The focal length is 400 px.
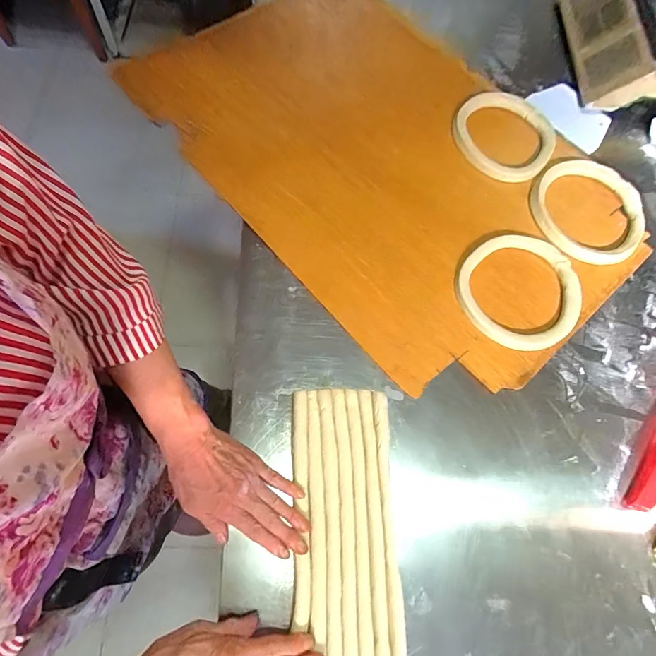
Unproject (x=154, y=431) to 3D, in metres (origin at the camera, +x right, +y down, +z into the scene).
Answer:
(-0.173, 0.103, 0.393)

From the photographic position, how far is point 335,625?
0.402 meters

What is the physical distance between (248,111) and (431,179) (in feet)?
1.037

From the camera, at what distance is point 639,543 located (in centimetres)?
49.2

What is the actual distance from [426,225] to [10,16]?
234.0 centimetres

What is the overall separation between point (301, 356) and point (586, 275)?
0.458 meters

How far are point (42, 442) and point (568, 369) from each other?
1.996ft

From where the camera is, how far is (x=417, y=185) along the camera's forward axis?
637 millimetres

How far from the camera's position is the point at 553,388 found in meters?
0.554

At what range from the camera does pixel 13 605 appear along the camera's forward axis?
0.197m

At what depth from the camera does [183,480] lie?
40.4 centimetres

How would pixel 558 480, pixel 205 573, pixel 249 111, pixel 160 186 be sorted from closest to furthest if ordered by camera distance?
pixel 558 480
pixel 249 111
pixel 205 573
pixel 160 186

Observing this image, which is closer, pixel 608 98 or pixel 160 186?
pixel 608 98

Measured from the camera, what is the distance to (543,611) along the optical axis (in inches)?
17.82

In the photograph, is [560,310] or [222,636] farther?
[560,310]

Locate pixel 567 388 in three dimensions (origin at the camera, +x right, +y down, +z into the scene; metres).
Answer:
(0.327, 0.083, 0.558)

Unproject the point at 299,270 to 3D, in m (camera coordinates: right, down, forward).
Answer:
(-0.041, -0.081, 0.581)

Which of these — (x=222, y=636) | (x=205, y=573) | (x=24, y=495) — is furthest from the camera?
(x=205, y=573)

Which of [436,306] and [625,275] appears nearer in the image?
[436,306]

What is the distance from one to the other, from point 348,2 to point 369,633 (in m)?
1.050

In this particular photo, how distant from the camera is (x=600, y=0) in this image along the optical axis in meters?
0.842

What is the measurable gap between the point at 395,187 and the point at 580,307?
32.6cm

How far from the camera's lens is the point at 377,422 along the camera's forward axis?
0.489 m
